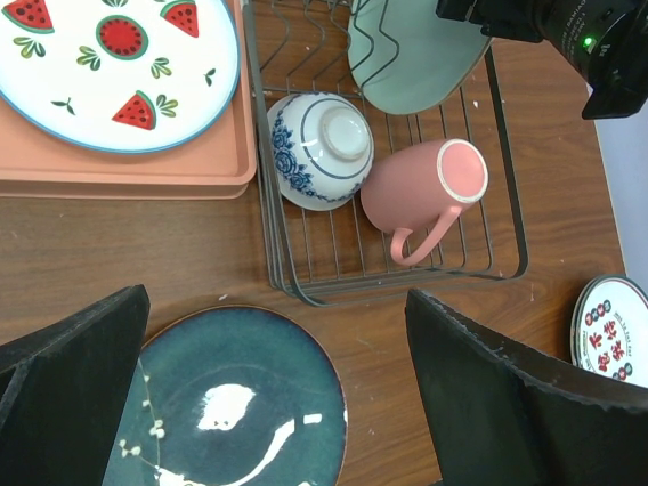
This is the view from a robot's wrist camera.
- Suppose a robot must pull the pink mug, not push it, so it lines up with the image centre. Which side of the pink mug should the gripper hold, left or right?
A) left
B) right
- A
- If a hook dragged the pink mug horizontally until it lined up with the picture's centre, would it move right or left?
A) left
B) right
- A
